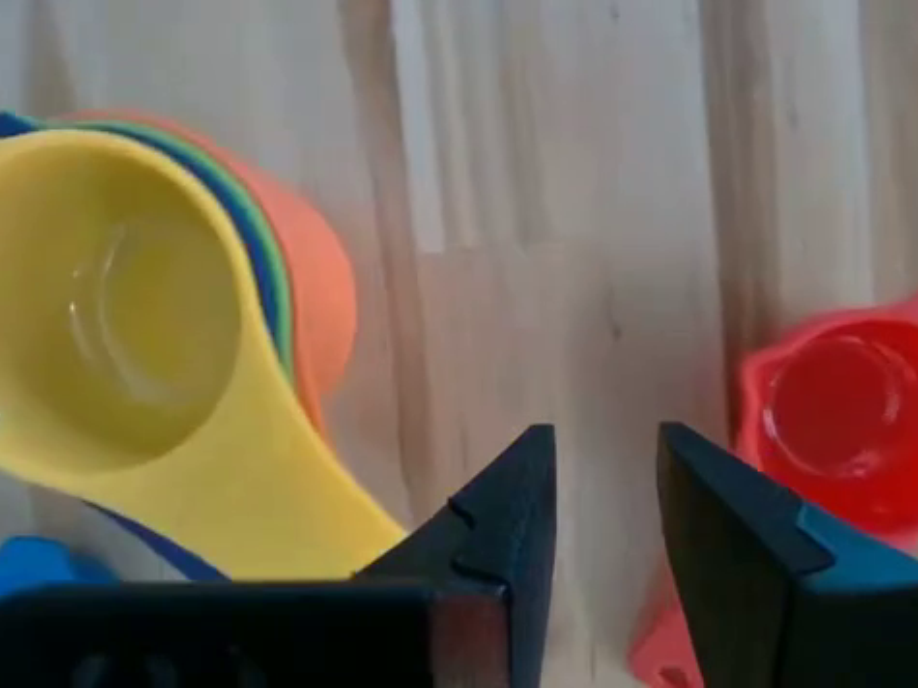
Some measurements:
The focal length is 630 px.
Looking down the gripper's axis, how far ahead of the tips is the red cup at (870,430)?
55 millimetres
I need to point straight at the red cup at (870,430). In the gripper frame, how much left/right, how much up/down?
Right: 76 millimetres and down: 26 millimetres
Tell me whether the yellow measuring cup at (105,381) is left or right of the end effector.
Left
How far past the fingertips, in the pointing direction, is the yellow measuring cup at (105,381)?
40 millimetres
